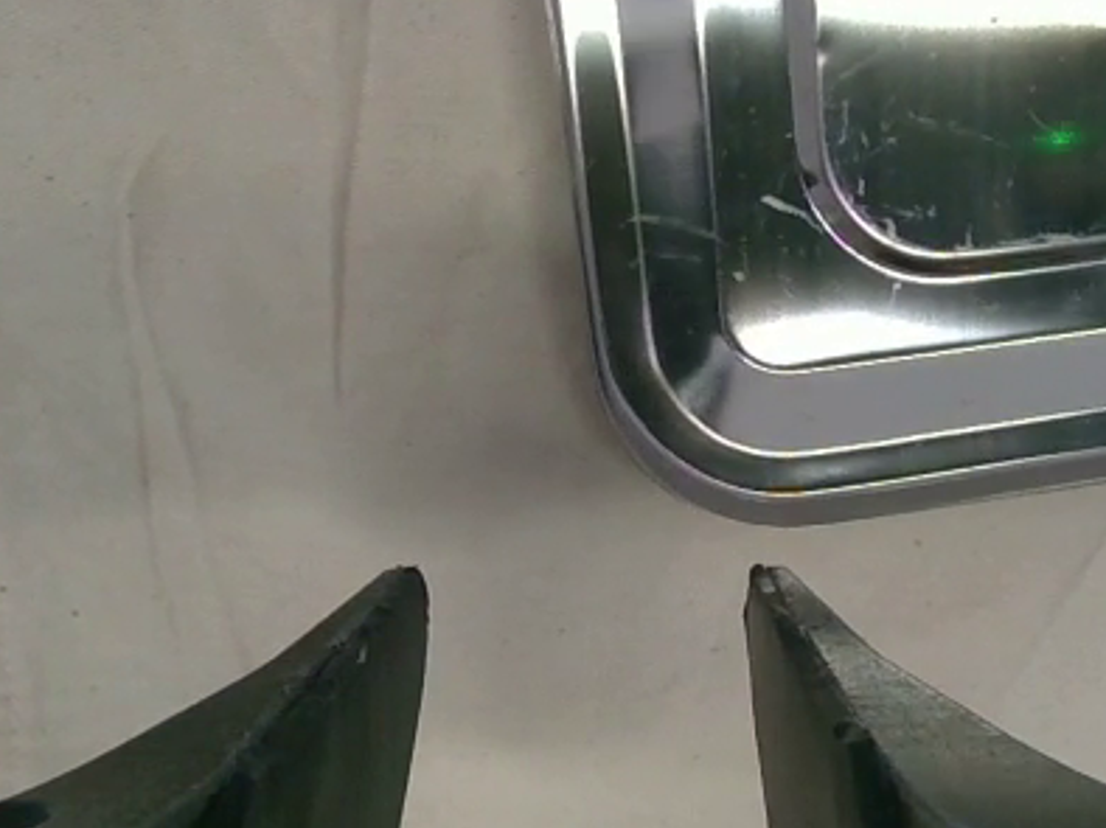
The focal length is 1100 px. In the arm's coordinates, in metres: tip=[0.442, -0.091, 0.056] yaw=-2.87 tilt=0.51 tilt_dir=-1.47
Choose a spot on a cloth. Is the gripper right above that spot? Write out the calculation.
Cloth: pixel (192, 4)
Spot straight below the gripper: (577, 472)
Offset right in the picture ≈ -0.053 m
Offset up in the picture ≈ 0.073 m
Picture right, in the arm's axes = (cos(yaw), sin(yaw)) = (cos(-2.87), sin(-2.87)) = (-0.963, -0.268)
Picture up, in the arm's axes = (-sin(yaw), cos(yaw)) = (0.268, -0.963)
Move = offset right * picture right + offset up * picture up = -0.053 * (-0.963, -0.268) + 0.073 * (0.268, -0.963) = (0.071, -0.056) m
Target = tip + move = (0.442, -0.091) + (0.071, -0.056) = (0.513, -0.147) m
Distance to move = sqrt(0.071^2 + (-0.056)^2) = 0.090 m
Lined up (within 0.02 m)? 0.090 >= 0.02, so no
